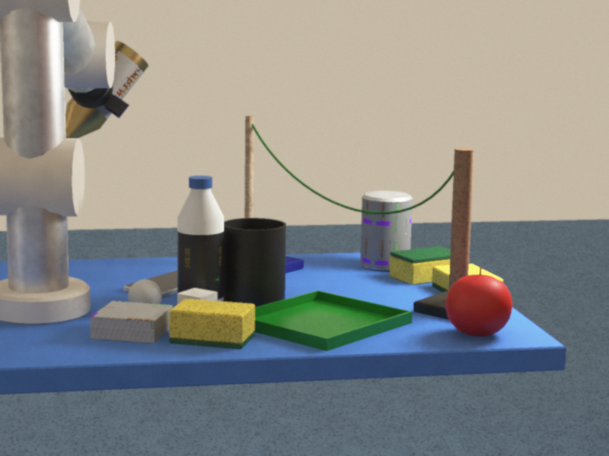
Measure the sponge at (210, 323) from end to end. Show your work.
True span ~ 10.0 cm
Edges: (170, 320), (254, 327)
Span in the image = sqrt((254 - 170)**2 + (327 - 320)**2) = 84 px
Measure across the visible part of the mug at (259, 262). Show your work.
True span ~ 7.9 cm
Edges: (224, 262), (285, 262)
Span in the image = 285 - 224 = 61 px
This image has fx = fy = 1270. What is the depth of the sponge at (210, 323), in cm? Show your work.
Depth = focal length * true span / span in the image = 1270 * 10.0 / 84 = 151.2 cm
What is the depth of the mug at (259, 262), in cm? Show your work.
Depth = focal length * true span / span in the image = 1270 * 7.9 / 61 = 164.5 cm
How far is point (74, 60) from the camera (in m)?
1.756
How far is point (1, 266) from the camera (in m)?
1.859
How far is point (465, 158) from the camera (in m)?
1.597
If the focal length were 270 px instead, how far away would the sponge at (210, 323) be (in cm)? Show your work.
Depth = focal length * true span / span in the image = 270 * 10.0 / 84 = 32.1 cm
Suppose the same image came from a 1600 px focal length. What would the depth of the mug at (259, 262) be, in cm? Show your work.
Depth = focal length * true span / span in the image = 1600 * 7.9 / 61 = 207.2 cm
